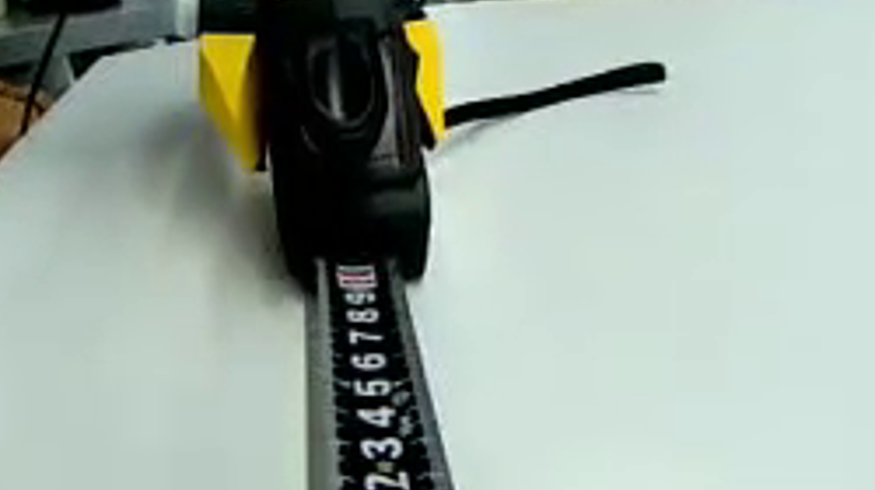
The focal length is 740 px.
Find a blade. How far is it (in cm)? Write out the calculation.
Location: (376, 439)
Opposite edges: (312, 444), (437, 427)
Span in pixels = √((437 − 312)² + (444 − 427)²) = 126 px
Real span ≈ 2.5 cm
Depth = focal length × real span / span in pixels = 740 × 2.5 / 126 = 14.7 cm
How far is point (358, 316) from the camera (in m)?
0.183
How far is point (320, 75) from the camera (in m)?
0.207
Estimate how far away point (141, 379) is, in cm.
18.1
